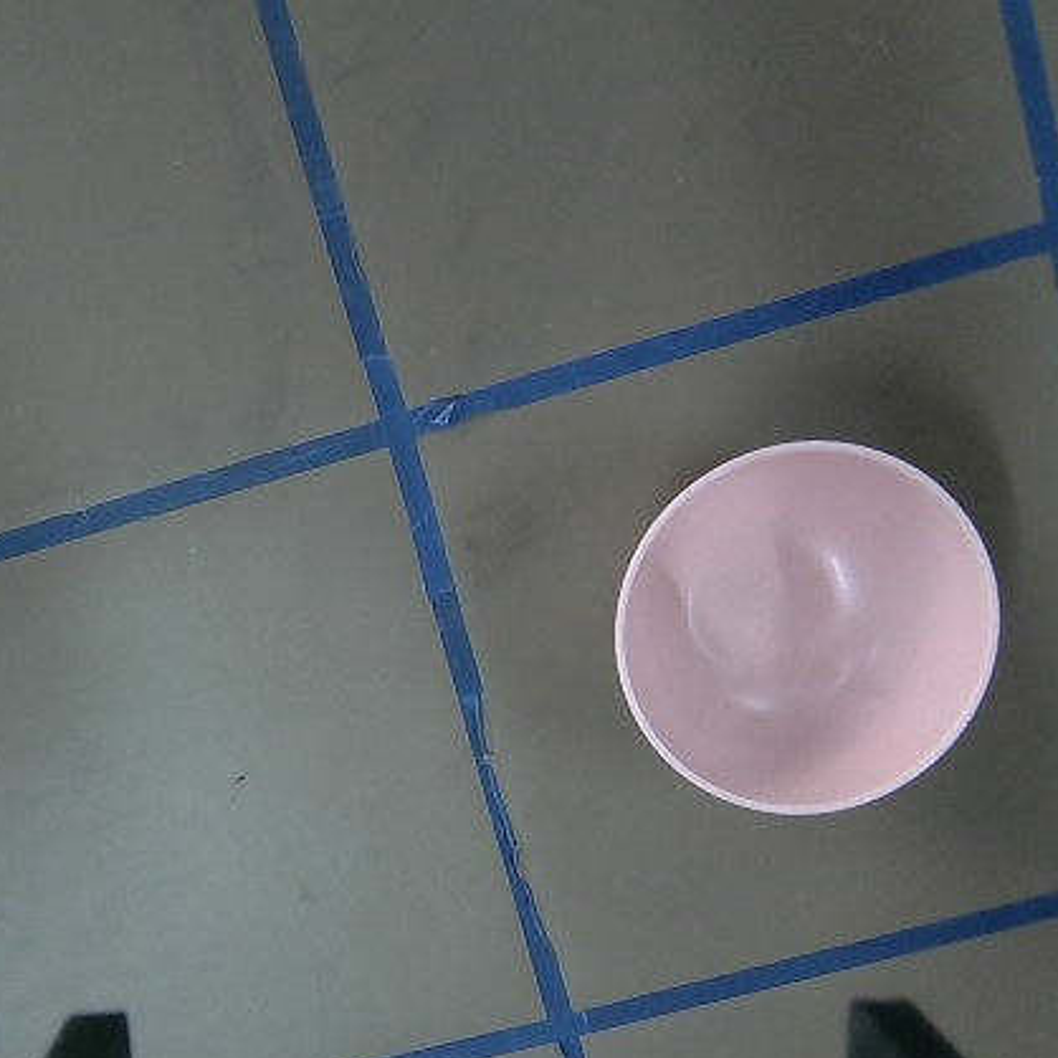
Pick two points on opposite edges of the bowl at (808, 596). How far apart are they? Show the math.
True size ≈ 11.9 cm
Opposite edges: (807, 441), (807, 813)
Size in the image = 813 - 441 = 372 px
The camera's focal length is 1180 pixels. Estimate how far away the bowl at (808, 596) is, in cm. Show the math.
Distance from the camera = focal length × true size / size in the image = 1180 × 11.9 / 372 = 37.7 cm
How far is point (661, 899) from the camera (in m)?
0.442
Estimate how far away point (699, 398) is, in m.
0.410
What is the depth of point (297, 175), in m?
0.401
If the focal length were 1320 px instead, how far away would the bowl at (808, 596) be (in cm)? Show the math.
Distance from the camera = focal length × true size / size in the image = 1320 × 11.9 / 372 = 42.2 cm
